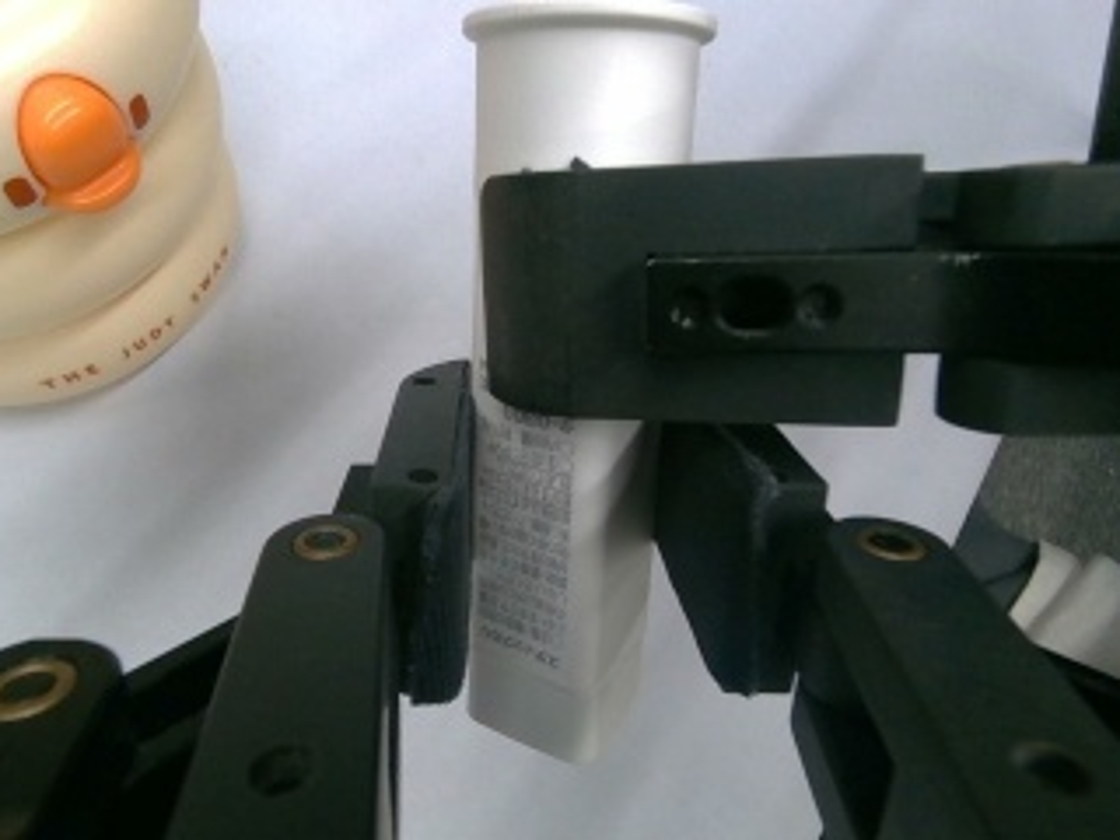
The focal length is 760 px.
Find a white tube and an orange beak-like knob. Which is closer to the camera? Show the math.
White tube: at (586, 64), depth: about 8.2 cm
Orange beak-like knob: at (82, 148), depth: about 11.3 cm
Compare the depths: 8.2 < 11.3
Closer to the camera: white tube
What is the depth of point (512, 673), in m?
0.104
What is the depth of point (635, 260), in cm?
6.0
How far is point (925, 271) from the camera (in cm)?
5.3
